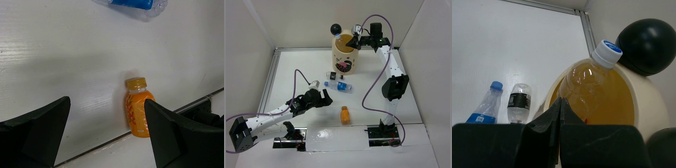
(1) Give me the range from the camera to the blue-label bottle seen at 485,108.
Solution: Roughly 39.4 cm.
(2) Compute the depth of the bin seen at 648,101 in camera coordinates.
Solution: Roughly 15.8 cm.
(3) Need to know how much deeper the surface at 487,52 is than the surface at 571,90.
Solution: Roughly 29.8 cm.
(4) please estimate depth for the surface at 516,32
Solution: Roughly 56.0 cm.
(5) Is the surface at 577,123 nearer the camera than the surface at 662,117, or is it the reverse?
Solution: The surface at 577,123.
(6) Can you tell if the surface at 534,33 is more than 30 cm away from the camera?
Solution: Yes.
